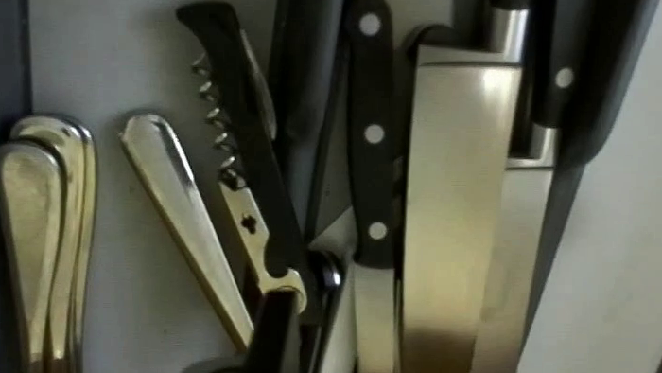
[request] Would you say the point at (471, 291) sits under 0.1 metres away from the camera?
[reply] No
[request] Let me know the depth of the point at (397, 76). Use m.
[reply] 0.262 metres from the camera.
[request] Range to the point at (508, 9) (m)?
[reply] Estimated at 0.237 metres.
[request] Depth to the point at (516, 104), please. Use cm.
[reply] Close to 26.2 centimetres.
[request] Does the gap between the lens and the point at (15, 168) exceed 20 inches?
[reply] No
